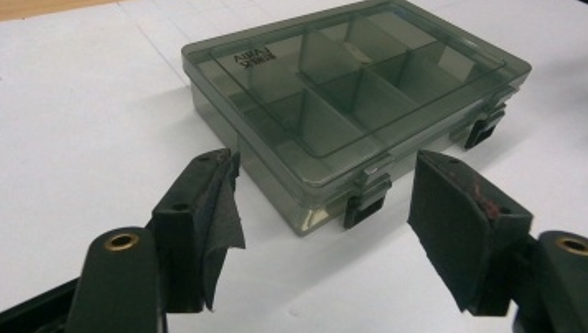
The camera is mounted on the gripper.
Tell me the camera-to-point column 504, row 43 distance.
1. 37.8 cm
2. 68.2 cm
1

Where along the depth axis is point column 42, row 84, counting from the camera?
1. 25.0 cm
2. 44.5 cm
1

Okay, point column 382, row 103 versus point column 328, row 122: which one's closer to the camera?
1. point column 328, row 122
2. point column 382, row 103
1

